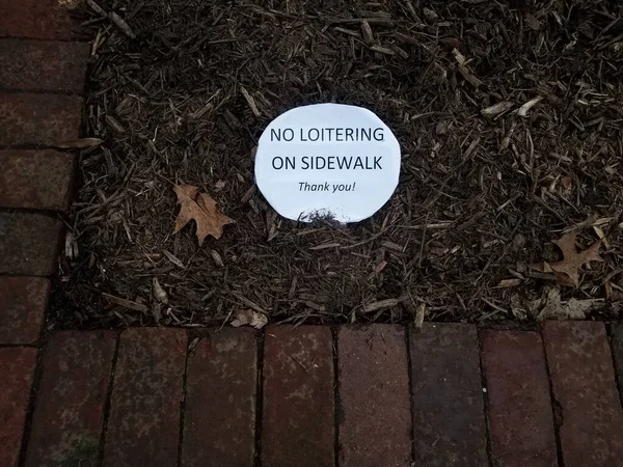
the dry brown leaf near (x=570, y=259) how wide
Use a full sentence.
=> The dry brown leaf near (x=570, y=259) is roughly 0.074 metres across.
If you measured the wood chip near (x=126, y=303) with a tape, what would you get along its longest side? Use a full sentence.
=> Measured along its longest side, the wood chip near (x=126, y=303) is about 0.070 metres.
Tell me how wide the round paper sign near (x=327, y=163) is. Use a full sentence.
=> From the image, the width of the round paper sign near (x=327, y=163) is estimated at 0.217 metres.
